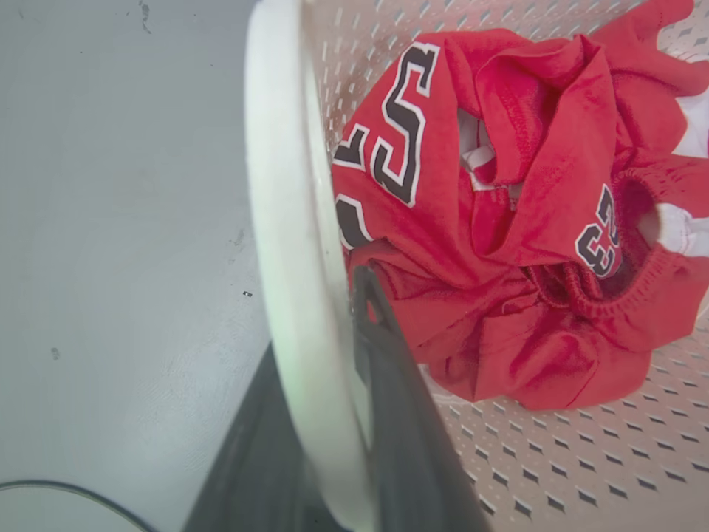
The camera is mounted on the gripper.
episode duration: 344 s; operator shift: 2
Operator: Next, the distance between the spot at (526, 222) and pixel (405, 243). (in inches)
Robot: Approx. 2.6 inches
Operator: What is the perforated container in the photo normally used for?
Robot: It is normally used for holding or carrying laundry.
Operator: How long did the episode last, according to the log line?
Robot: The episode lasted 344 seconds.
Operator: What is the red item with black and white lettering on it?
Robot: A piece of clothing
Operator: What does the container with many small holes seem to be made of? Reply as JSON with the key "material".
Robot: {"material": "plastic"}
